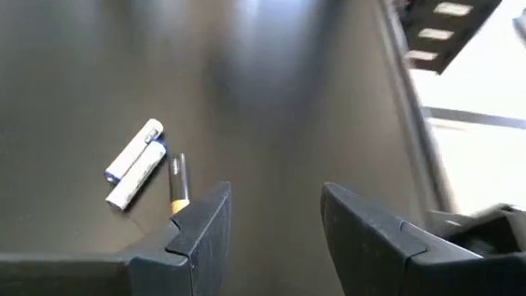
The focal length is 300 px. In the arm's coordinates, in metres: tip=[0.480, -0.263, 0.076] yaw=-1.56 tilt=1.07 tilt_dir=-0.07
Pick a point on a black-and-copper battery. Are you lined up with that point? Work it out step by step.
Black-and-copper battery: pixel (177, 165)
Where the gripper would land, going straight down: (254, 253)
Gap right in the image ≈ -0.044 m
Gap up in the image ≈ 0.043 m
Image right, in the arm's axes = (cos(yaw), sin(yaw)) = (cos(-1.56), sin(-1.56)) = (0.011, -1.000)
Image up, in the arm's axes = (-sin(yaw), cos(yaw)) = (1.000, 0.011)
Move = gap right · image right + gap up · image up = -0.044 · (0.011, -1.000) + 0.043 · (1.000, 0.011) = (0.043, 0.044) m
Target = tip + move = (0.480, -0.263) + (0.043, 0.044) = (0.523, -0.219) m
Distance to move = √(0.043² + 0.044²) = 0.062 m
Lined up (within 0.02 m)? 0.062 ≥ 0.02, so no
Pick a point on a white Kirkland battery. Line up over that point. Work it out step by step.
White Kirkland battery: pixel (121, 194)
Where the gripper would land, going straight down: (254, 253)
Gap right in the image ≈ -0.068 m
Gap up in the image ≈ 0.022 m
Image right, in the arm's axes = (cos(yaw), sin(yaw)) = (cos(-1.56), sin(-1.56)) = (0.011, -1.000)
Image up, in the arm's axes = (-sin(yaw), cos(yaw)) = (1.000, 0.011)
Move = gap right · image right + gap up · image up = -0.068 · (0.011, -1.000) + 0.022 · (1.000, 0.011) = (0.021, 0.068) m
Target = tip + move = (0.480, -0.263) + (0.021, 0.068) = (0.501, -0.195) m
Distance to move = √(0.021² + 0.068²) = 0.071 m
Already lined up (within 0.02 m)? 0.071 ≥ 0.02, so no
